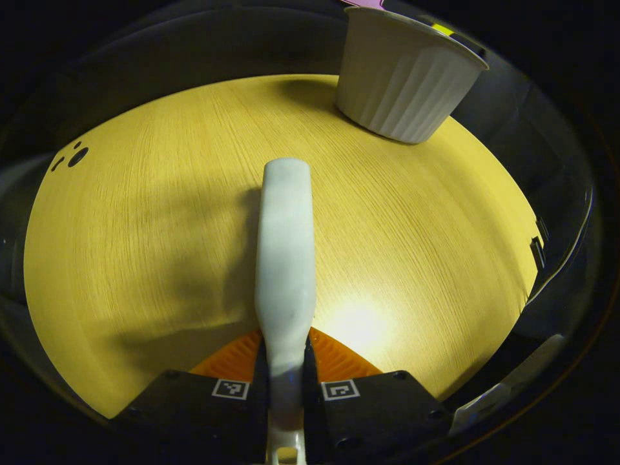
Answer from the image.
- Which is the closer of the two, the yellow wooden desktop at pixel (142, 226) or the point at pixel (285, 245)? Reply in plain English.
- The closer one is the point at pixel (285, 245).
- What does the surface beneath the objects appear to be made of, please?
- Wood or wood-effect laminate
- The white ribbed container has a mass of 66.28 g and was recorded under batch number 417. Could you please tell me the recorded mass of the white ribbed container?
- The recorded mass of the white ribbed container is 66.28 g.
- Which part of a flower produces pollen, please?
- The anther
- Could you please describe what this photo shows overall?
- A gripper with orange and black fingers holds a long, pale handle-like object over a yellowish wood-grain surface. A white ribbed container stands near the top right, with something pink at its rim. Dark, curved edges surround the view.
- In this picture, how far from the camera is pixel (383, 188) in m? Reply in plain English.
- Pixel (383, 188) sits about 0.210 meters away.
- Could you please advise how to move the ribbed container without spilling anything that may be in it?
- Hold it gently around its sides and keep it upright as you lift it.
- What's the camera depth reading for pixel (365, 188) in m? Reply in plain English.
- Roughly 0.204 meters from the viewpoint.
